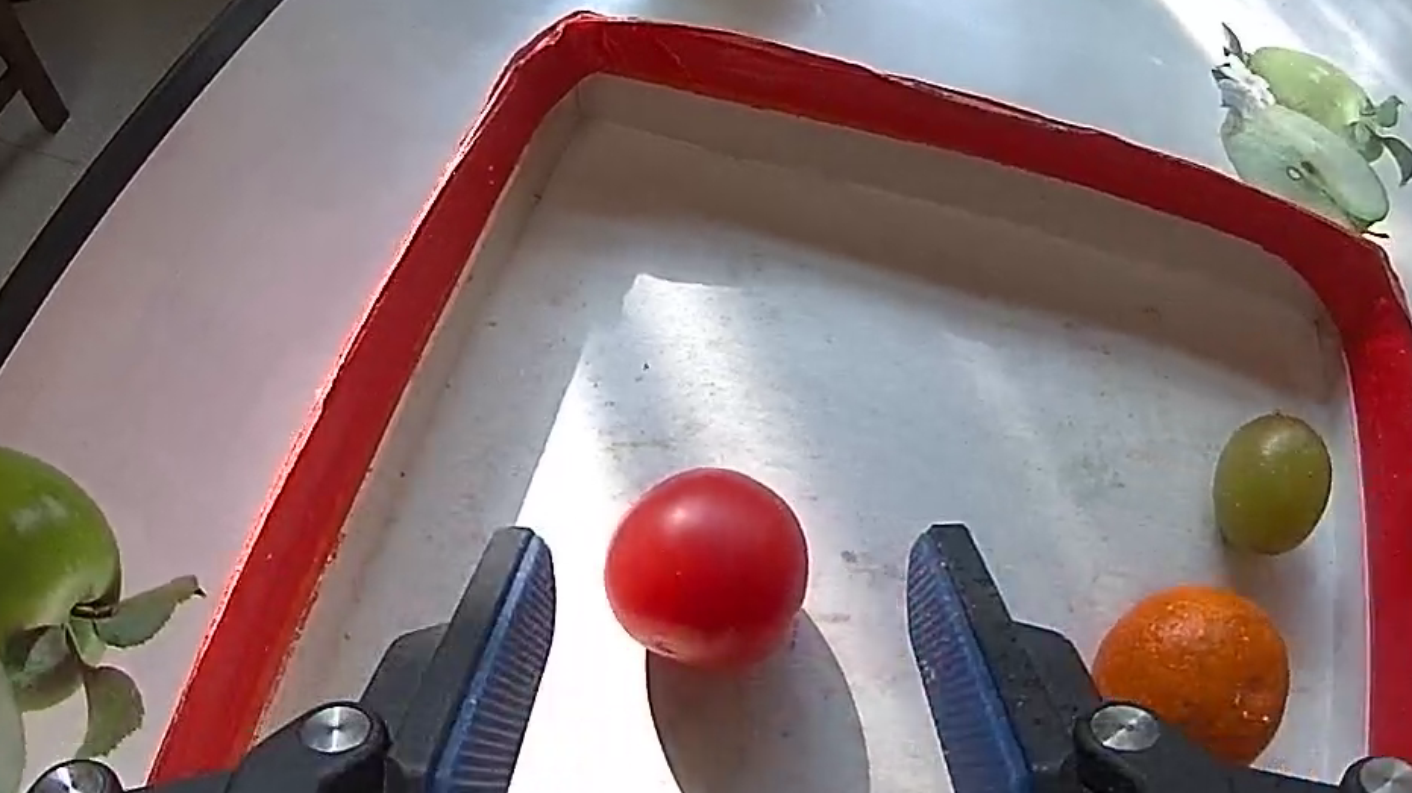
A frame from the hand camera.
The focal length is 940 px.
Does a leftward nudge carry the red-rimmed tray seen at (1391, 376) toward the centre or away from the centre of the image?
Answer: toward the centre
What sign is the red-rimmed tray seen at (1391, 376)'s horizontal offset from centre if rightward counts as positive, negative or positive?
Answer: positive
